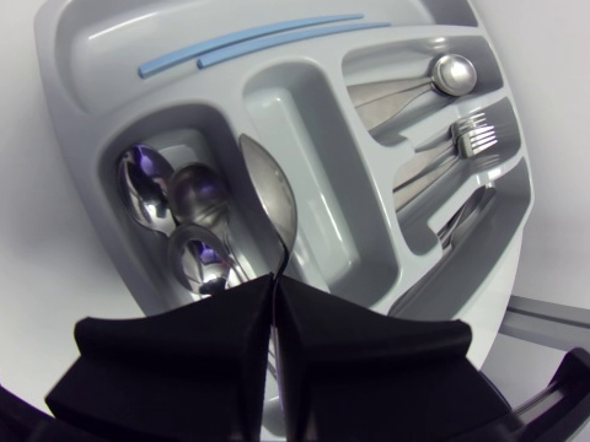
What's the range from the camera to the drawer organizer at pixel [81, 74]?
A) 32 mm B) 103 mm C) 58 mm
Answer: B
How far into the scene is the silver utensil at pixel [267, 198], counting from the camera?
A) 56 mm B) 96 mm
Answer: B
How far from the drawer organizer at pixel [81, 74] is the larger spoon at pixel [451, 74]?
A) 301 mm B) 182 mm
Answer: A
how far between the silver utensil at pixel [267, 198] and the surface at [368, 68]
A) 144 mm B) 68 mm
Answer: A
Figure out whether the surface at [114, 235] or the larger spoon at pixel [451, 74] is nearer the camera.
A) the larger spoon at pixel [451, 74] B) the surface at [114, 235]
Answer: B
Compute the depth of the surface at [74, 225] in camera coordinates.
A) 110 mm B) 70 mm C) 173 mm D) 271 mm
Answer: A
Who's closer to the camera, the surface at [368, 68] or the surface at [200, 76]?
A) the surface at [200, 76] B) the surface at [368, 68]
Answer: A
